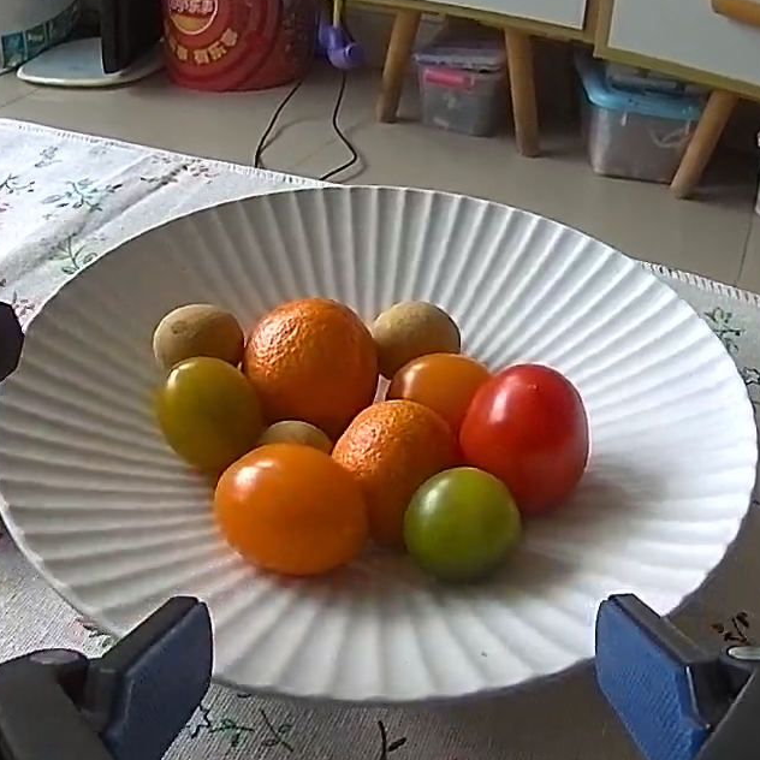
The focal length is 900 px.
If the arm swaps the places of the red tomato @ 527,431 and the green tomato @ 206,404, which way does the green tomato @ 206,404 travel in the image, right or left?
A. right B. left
A
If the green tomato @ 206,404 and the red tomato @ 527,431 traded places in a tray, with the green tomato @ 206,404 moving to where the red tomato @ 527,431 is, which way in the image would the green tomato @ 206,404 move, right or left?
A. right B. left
A
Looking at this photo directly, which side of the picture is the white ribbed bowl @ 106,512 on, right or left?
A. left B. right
A
